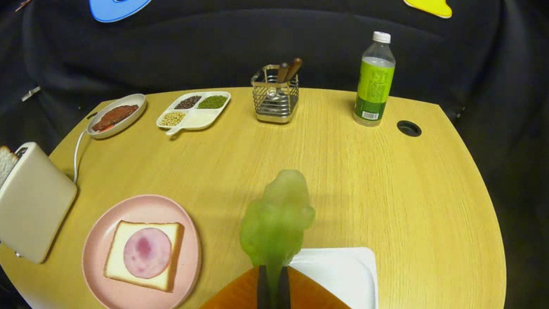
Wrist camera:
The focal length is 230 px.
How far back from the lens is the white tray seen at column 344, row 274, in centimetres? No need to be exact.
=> 22
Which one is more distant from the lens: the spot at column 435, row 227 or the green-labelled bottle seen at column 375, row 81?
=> green-labelled bottle seen at column 375, row 81
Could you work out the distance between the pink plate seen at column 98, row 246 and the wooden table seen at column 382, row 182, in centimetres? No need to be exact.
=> 46
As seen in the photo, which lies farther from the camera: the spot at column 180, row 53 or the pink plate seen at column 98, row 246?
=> spot at column 180, row 53
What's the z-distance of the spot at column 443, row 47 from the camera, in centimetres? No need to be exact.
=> 46
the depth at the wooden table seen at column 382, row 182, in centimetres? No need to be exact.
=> 33
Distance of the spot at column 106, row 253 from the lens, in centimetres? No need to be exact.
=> 25
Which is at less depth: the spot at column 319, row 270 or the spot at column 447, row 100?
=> spot at column 319, row 270
